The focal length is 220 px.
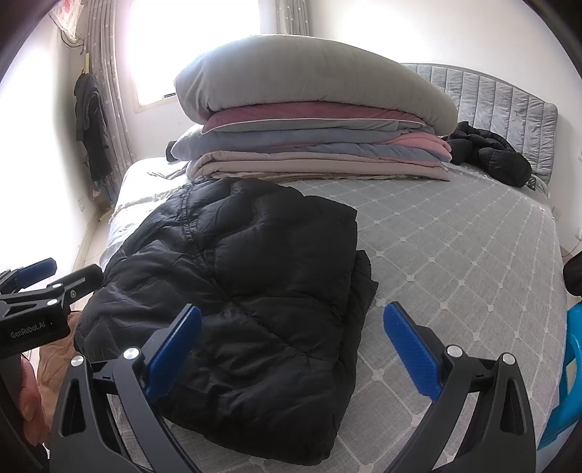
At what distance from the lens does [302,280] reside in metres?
0.21

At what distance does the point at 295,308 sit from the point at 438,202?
560mm

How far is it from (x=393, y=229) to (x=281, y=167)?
1.171ft

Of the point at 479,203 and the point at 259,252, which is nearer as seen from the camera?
the point at 259,252

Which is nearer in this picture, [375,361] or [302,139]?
[375,361]

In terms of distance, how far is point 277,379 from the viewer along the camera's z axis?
139mm

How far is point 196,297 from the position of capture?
0.19 m

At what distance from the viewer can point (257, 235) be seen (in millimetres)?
234

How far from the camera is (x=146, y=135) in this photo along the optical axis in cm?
167.2

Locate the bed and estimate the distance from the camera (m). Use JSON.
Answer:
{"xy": [455, 262], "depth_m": 0.337}

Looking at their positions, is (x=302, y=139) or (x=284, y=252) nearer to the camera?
(x=284, y=252)

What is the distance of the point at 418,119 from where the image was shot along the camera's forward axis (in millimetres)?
581

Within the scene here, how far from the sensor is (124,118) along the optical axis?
1.40m

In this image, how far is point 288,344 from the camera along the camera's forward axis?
17.0 centimetres

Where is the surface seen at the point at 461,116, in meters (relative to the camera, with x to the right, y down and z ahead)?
(1.144, -0.858, 0.985)

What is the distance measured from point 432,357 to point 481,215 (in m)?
0.64

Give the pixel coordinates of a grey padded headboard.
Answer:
[509, 109]

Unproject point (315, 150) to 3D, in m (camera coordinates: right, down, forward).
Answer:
(0.071, -0.281, 0.623)

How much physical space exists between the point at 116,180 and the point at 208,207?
2.12 meters
